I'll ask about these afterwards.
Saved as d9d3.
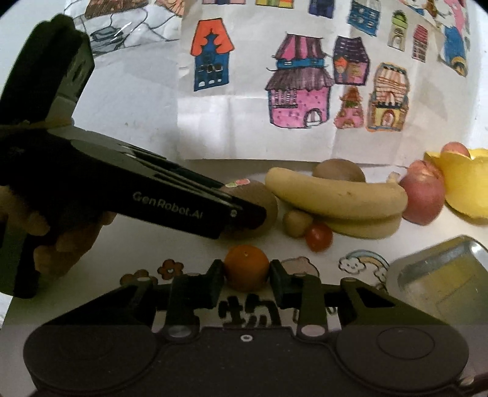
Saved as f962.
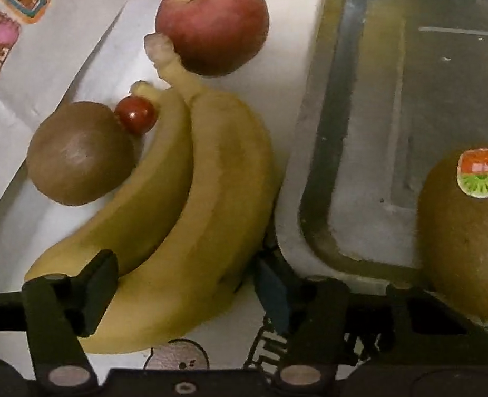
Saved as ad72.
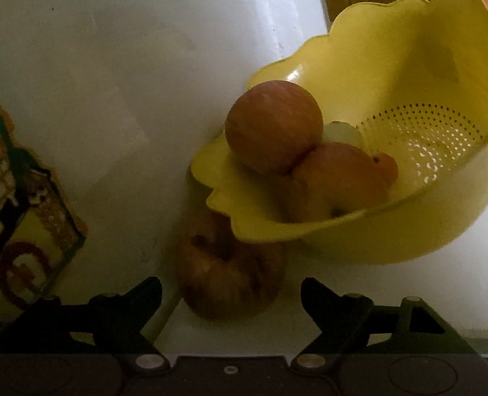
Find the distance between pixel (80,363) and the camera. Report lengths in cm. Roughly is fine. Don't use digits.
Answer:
Four centimetres
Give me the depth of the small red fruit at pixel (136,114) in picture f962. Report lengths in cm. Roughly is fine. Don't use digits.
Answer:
Twenty-two centimetres
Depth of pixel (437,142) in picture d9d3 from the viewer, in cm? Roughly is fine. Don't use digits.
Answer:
Twenty-nine centimetres
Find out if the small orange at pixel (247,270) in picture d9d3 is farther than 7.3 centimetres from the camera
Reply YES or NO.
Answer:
YES
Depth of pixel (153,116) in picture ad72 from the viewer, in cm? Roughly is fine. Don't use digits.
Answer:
Fifteen centimetres
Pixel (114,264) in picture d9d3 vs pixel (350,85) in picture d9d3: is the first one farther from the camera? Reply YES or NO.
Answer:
NO
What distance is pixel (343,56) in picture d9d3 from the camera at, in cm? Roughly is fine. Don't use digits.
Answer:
Twenty centimetres
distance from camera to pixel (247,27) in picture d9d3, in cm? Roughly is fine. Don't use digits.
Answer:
Eighteen centimetres
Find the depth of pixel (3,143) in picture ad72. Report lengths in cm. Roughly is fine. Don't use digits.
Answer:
Eight centimetres
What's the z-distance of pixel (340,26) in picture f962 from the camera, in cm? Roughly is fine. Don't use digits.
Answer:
Twenty centimetres
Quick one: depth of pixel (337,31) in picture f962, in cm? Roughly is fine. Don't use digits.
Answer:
Twenty centimetres
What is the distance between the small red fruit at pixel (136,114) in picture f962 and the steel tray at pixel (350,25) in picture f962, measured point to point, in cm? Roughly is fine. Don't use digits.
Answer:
Thirteen centimetres
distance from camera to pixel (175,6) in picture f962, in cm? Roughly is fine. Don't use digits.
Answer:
Twenty centimetres
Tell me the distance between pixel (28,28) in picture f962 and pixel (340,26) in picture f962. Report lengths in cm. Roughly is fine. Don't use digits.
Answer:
Nineteen centimetres
